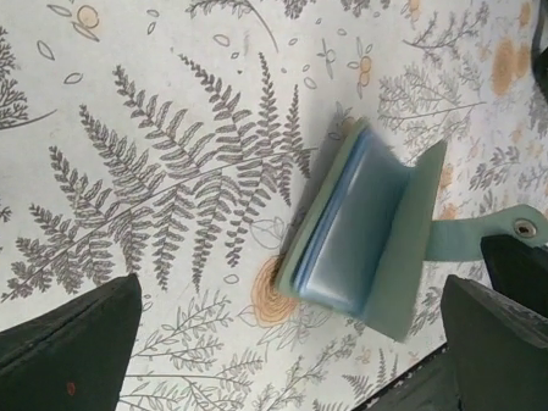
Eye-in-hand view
Find the depth of the surface at (284,387). (in mm) Number only.
299

For my depth test, please say which of the surface at (397,139) and the surface at (89,256) is the farther object.
surface at (397,139)

What's the distance from my viewpoint to the surface at (546,198)? (in mm) Number only.
581

